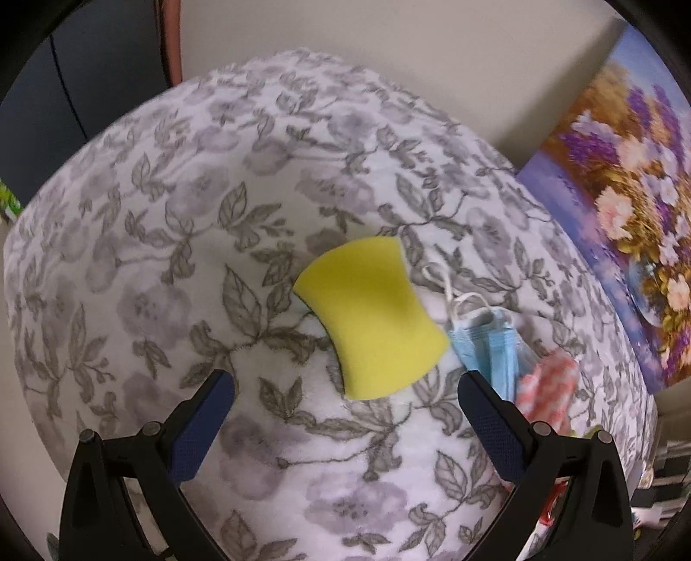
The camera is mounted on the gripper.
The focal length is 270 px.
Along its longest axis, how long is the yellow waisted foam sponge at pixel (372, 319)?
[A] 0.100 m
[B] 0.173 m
[A]

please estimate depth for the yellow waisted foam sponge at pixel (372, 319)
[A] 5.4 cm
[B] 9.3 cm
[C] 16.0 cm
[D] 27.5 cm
[C]

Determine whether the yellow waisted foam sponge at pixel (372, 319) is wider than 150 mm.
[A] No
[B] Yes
[A]

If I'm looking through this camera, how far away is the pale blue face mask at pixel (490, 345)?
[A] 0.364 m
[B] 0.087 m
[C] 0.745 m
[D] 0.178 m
[D]

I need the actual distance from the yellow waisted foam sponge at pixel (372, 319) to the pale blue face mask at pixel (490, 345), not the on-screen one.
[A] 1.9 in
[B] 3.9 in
[B]

